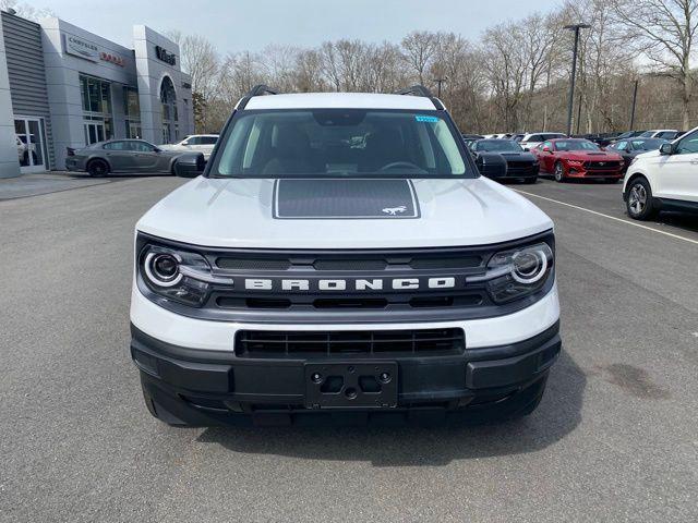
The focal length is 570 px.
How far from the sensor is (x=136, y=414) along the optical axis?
323 centimetres

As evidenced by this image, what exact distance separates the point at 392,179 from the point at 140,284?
5.15 feet

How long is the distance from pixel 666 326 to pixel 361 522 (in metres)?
3.63

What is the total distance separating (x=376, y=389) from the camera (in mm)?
2311

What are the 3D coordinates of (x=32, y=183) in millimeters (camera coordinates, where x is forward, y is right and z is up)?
(20281, -11355, 2795)

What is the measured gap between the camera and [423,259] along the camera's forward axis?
2.35 m

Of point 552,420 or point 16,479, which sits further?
point 552,420

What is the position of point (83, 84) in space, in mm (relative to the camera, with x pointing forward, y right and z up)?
(28641, -13441, 8970)

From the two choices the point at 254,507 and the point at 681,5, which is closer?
the point at 254,507

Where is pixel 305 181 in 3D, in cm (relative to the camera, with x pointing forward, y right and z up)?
(326, -25, 46)

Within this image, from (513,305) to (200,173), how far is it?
2.73 metres

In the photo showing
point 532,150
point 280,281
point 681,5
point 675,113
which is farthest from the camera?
point 675,113

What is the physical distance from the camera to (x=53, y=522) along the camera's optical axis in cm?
233

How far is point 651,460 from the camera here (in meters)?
2.78

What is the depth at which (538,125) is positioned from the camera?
74.8 meters

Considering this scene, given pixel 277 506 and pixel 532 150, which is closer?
pixel 277 506

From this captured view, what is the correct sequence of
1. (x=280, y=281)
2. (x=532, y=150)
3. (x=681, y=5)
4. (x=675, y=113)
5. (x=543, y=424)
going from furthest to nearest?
(x=675, y=113), (x=681, y=5), (x=532, y=150), (x=543, y=424), (x=280, y=281)

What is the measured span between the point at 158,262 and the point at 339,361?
3.00 ft

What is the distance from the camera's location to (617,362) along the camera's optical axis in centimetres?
399

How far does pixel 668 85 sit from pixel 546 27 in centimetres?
1455

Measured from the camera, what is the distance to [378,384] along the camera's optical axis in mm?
2305

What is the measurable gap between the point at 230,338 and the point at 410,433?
4.06 feet

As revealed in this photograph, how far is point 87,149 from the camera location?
75.6 feet
